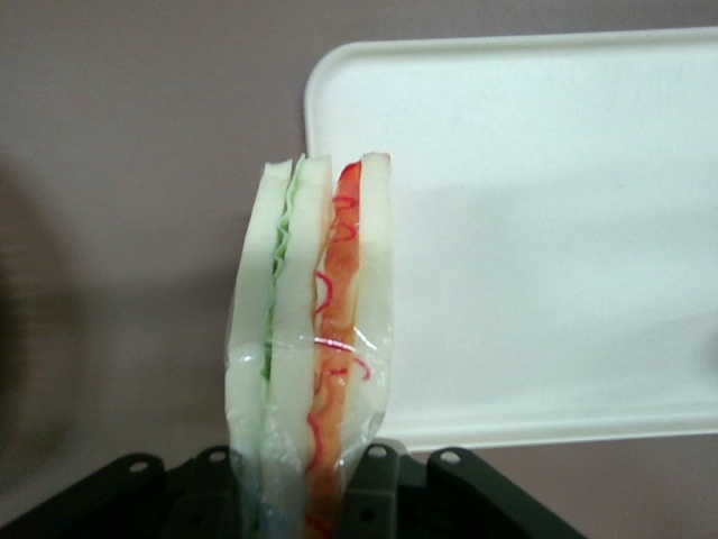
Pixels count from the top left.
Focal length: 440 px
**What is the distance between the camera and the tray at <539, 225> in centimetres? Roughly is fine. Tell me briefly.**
Relative to the camera, the tray at <539, 225> sits at a depth of 28 centimetres.

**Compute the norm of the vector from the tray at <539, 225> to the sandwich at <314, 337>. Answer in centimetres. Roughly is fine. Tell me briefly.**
The tray at <539, 225> and the sandwich at <314, 337> sit about 22 centimetres from each other.

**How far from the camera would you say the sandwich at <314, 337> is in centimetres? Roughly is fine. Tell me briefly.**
The estimated depth of the sandwich at <314, 337> from the camera is 11 centimetres.

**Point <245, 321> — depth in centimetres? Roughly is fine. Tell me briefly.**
The depth of point <245, 321> is 11 centimetres.

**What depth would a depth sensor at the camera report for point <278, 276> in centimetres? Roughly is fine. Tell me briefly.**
Relative to the camera, point <278, 276> sits at a depth of 12 centimetres.

